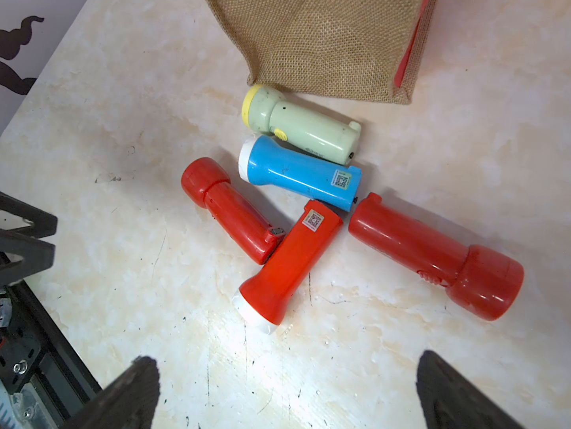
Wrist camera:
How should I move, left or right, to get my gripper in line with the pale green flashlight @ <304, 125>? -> I'm going with right.
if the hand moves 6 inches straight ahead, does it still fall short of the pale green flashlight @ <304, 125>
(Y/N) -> Y
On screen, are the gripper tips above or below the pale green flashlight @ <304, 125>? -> In the photo, the gripper tips are below the pale green flashlight @ <304, 125>.
